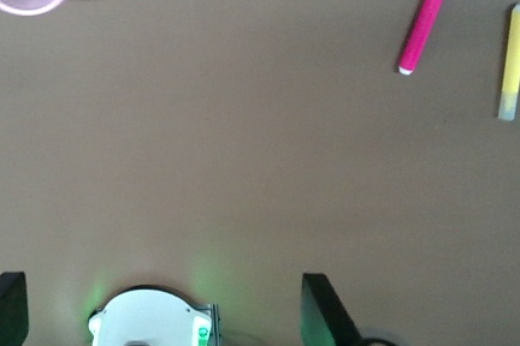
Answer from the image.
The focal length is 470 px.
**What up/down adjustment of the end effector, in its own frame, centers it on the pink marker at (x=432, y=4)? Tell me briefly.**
15.7 centimetres up.

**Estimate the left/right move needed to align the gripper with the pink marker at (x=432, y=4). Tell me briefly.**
Roughly 24.7 centimetres to the right.

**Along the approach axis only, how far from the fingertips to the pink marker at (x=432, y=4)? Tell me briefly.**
31.2 centimetres or so.

